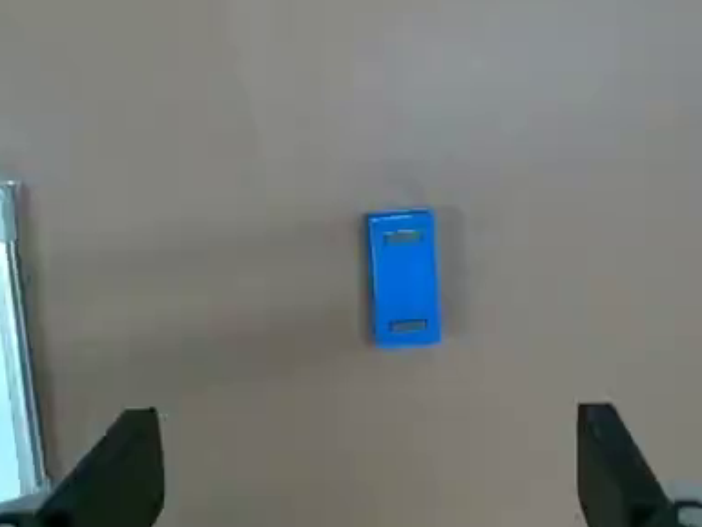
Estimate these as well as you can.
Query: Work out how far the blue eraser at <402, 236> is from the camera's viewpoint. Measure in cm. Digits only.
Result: 56.1
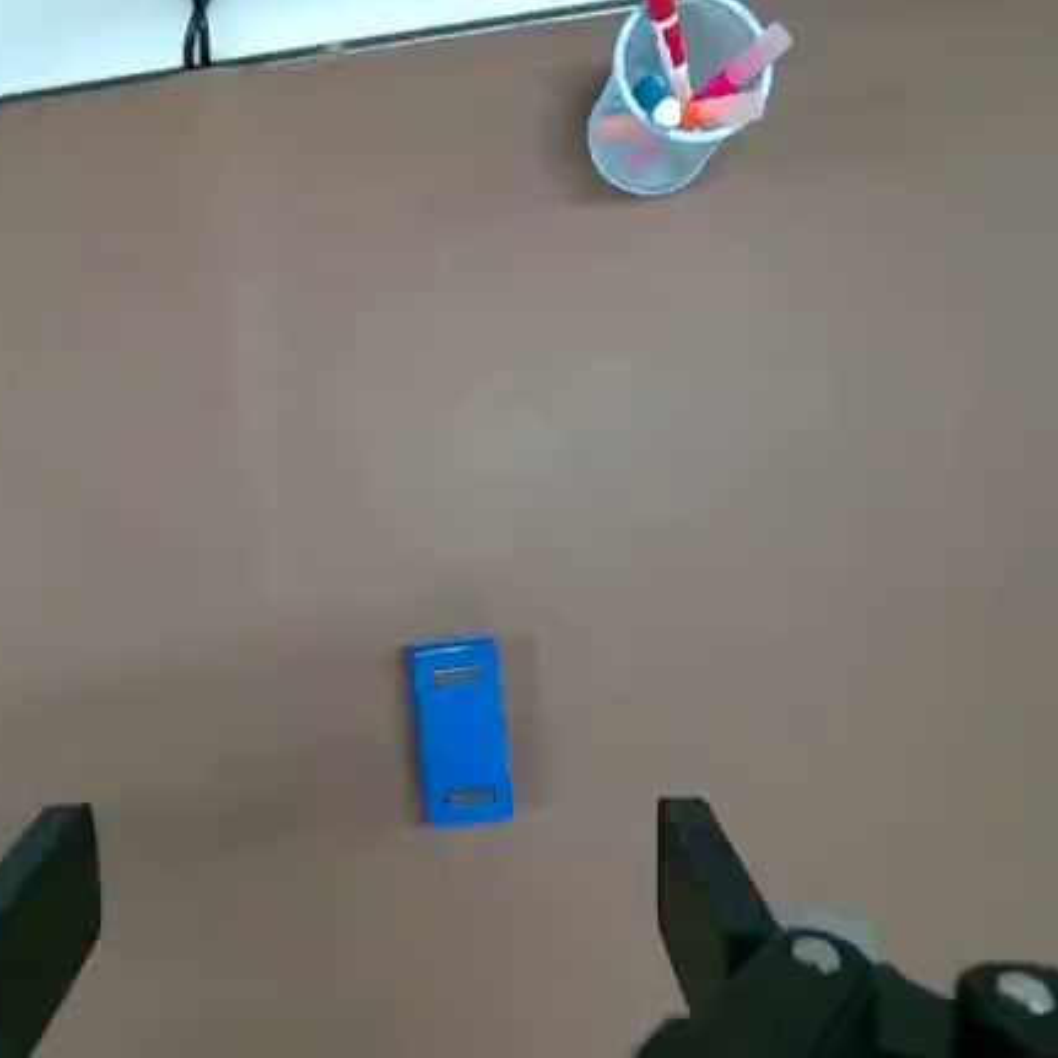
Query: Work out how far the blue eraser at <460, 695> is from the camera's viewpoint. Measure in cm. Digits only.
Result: 56.6
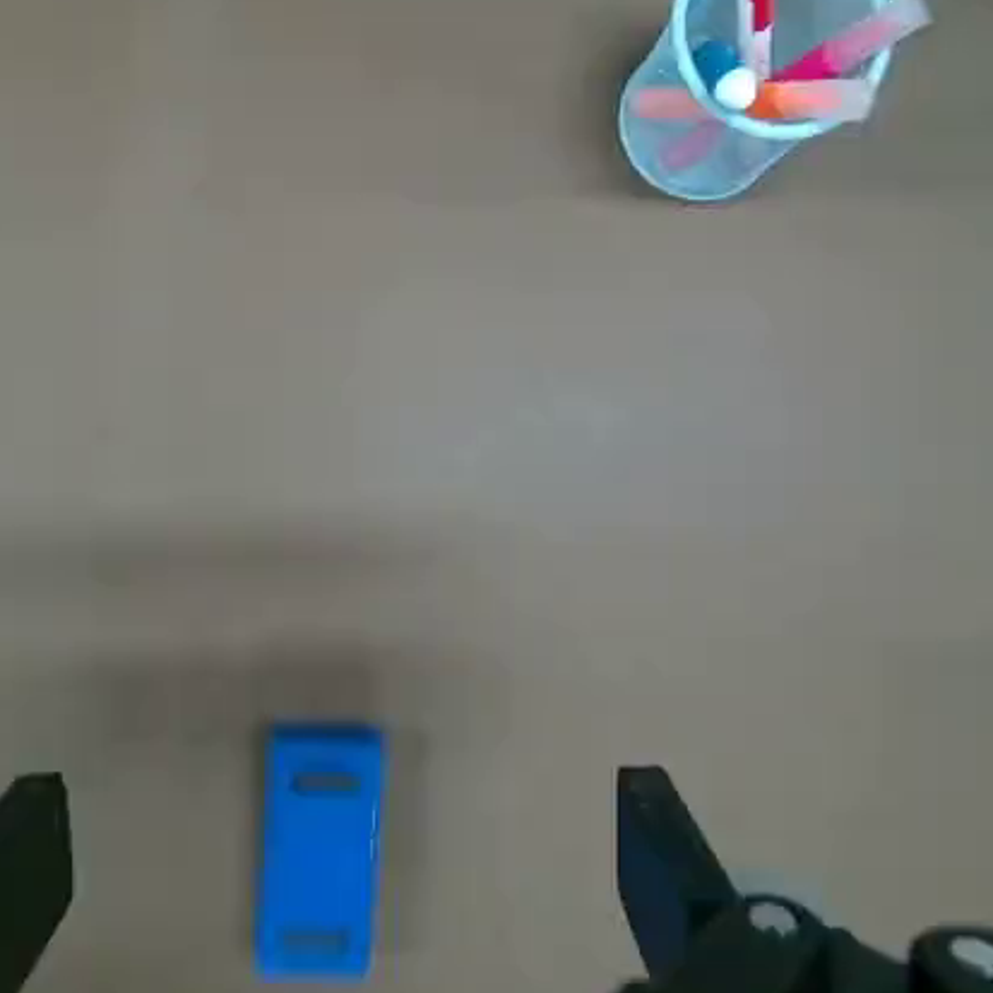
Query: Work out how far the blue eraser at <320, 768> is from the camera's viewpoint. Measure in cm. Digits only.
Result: 42.1
